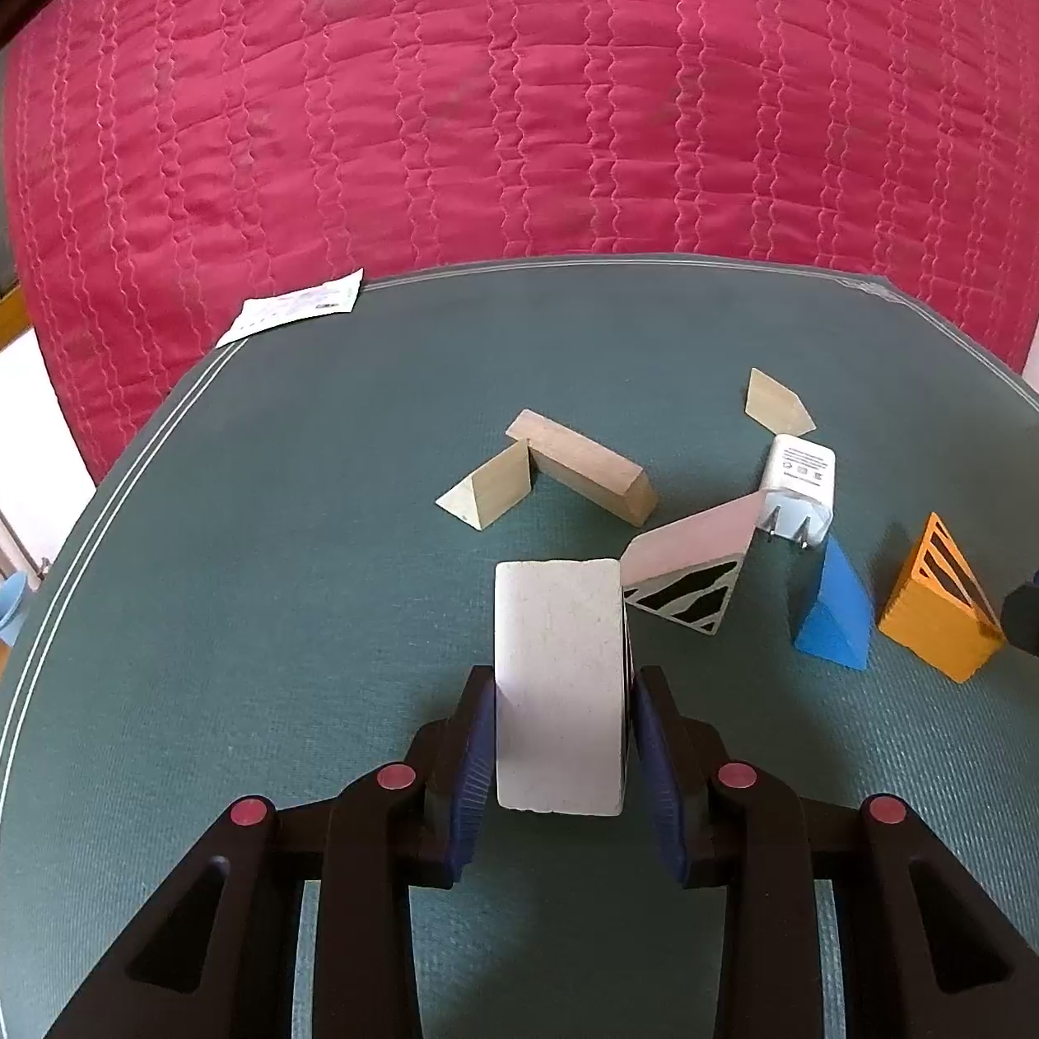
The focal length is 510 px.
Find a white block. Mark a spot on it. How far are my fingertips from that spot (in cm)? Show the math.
Where the fingertips would meet: at (571, 680), depth ~ 13.1 cm
White block: at (561, 631), depth ~ 11.1 cm
Forward = object depth - fingertip depth = 11.1 - 13.1 = -2.0 cm
Right of the fingertips ~ -0.2 cm
Down from the fingertips ~ -1.6 cm
Distance = sqrt(forward**2 + right**2 + down**2) = sqrt((-2.0)**2 + (-0.2)**2 + (-1.6)**2) = 2.6 cm
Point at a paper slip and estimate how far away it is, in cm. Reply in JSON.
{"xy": [332, 297], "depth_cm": 41.0}
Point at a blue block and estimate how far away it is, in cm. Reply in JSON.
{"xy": [836, 624], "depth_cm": 13.8}
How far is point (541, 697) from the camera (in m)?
0.110
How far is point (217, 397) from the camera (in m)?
0.297
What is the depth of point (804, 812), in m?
0.072
